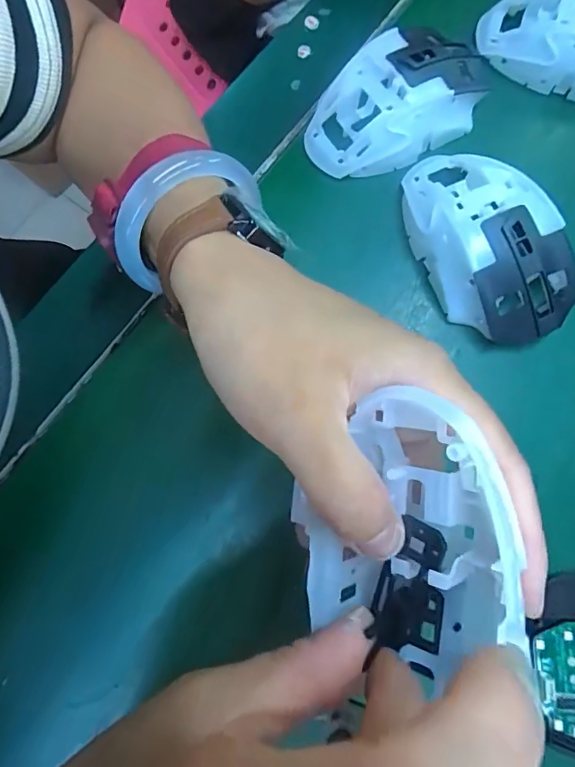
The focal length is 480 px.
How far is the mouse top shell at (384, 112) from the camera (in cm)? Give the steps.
Edges: (306, 153), (478, 56)
Actual size ≈ 11.5 cm
Apparent size = √((478 - 306)² + (153 - 56)²) = 197 px
Depth = focal length × actual size / apparent size = 480 × 11.5 / 197 = 28.0 cm
